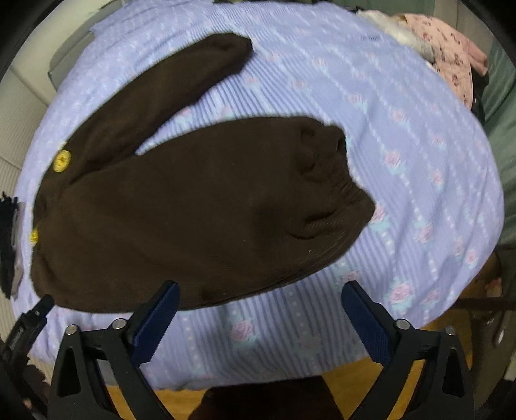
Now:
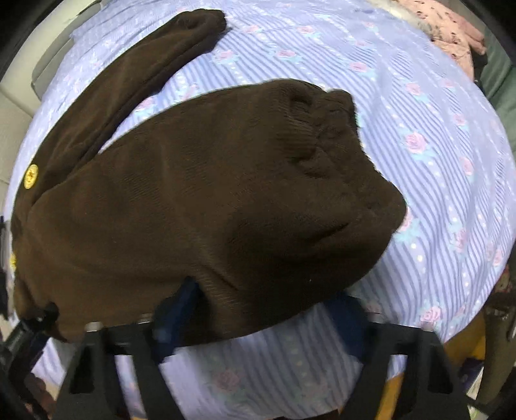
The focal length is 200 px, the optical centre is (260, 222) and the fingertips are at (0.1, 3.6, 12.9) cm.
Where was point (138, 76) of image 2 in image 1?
[178, 88]
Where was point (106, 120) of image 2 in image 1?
[150, 121]
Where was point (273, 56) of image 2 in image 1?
[290, 86]
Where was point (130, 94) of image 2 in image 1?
[171, 102]
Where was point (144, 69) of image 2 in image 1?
[184, 82]
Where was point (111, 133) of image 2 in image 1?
[152, 133]
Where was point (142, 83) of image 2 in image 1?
[182, 95]
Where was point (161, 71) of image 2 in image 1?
[198, 86]
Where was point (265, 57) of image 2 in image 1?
[284, 87]
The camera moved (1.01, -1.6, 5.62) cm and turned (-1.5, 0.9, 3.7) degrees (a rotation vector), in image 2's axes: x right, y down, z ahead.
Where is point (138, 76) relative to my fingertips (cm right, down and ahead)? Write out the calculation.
In image 1: (178, 88)
Lens distortion: too large to triangulate
Estimated depth ~ 15.0 cm
Right of the camera ~ -14.0 cm
Down from the camera ~ -16.7 cm
Offset = (right, down, depth) - fingertips = (-14.0, -16.7, 15.0) - (0.1, 3.6, 12.9) = (-14.1, -20.3, 2.1) cm
Between the fingers? no
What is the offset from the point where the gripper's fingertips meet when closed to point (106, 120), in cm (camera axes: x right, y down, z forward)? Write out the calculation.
In image 1: (150, 121)
Lens distortion: too large to triangulate
Estimated depth ~ 14.9 cm
Right of the camera ~ -17.1 cm
Down from the camera ~ -11.2 cm
Offset = (right, down, depth) - fingertips = (-17.1, -11.2, 14.9) - (0.1, 3.6, 12.9) = (-17.2, -14.8, 2.0) cm
Between the fingers? no
